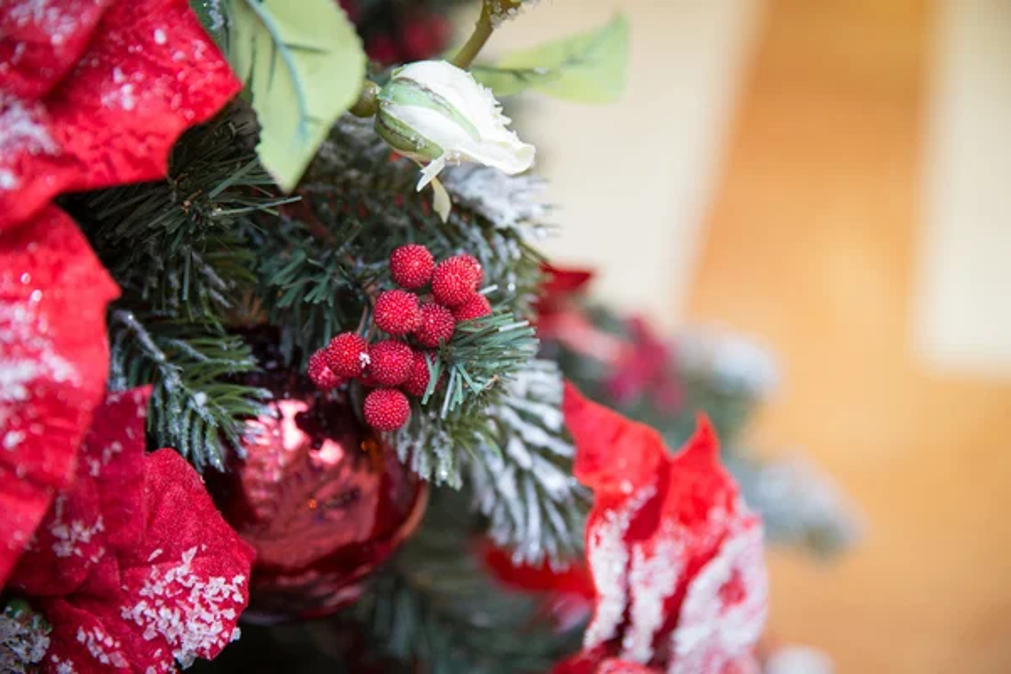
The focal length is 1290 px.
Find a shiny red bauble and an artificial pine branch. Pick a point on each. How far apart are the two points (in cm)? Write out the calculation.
Shiny red bauble: at (314, 499), depth ≈ 31.0 cm
Artificial pine branch: at (378, 224), depth ≈ 33.6 cm
Gap across the image ≈ 6.9 cm
Depth gap = 33.6 - 31.0 = 2.6 cm
Distance = √(gap across the image² + depth gap²) = √(6.9² + 2.6²) = 7.4 cm
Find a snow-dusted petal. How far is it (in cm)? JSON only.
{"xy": [182, 570], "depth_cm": 28.6}
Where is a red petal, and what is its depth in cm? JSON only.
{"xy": [664, 545], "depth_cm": 33.0}
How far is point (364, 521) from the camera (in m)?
0.319
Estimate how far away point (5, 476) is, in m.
0.256
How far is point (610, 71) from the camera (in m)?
0.353
